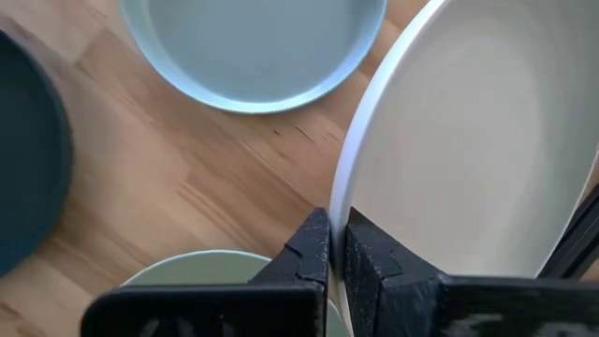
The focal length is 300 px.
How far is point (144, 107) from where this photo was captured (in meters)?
0.231

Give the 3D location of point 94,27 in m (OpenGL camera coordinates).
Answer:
(-0.160, 0.107, -0.227)

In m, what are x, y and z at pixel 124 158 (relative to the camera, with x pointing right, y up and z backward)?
(-0.138, 0.008, -0.232)

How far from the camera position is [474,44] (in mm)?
114

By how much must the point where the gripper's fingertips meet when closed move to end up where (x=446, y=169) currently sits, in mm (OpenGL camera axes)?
(54, 18, -29)

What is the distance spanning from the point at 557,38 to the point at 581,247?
0.627 ft

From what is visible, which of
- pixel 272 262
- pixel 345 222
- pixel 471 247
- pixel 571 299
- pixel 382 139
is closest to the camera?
pixel 571 299

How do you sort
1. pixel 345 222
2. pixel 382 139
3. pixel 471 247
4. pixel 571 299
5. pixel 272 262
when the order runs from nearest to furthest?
1. pixel 571 299
2. pixel 272 262
3. pixel 345 222
4. pixel 382 139
5. pixel 471 247

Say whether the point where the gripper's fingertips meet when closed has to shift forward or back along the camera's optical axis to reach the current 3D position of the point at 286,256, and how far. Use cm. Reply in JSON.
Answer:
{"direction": "back", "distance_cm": 4.0}

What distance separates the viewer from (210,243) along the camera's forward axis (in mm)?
237

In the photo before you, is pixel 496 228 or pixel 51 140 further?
pixel 51 140

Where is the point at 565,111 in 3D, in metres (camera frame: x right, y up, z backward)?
(0.130, 0.029, -0.150)

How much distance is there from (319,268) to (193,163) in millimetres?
194

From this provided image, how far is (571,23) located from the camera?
127 millimetres

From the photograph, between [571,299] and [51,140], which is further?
[51,140]

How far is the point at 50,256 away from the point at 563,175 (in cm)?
35.1

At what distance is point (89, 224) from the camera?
0.233 metres

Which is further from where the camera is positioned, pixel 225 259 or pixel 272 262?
pixel 225 259

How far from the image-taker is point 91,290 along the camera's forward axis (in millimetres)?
235

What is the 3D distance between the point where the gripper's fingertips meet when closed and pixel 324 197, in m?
0.130

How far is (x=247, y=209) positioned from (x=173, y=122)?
3.45 inches

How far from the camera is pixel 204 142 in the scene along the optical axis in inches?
9.21

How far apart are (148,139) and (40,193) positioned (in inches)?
3.32

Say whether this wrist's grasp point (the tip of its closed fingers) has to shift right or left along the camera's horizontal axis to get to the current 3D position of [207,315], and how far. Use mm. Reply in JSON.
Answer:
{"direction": "left", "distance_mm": 22}

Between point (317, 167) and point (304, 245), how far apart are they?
165mm

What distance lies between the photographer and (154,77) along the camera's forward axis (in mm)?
231

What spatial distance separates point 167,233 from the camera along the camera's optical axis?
0.235m
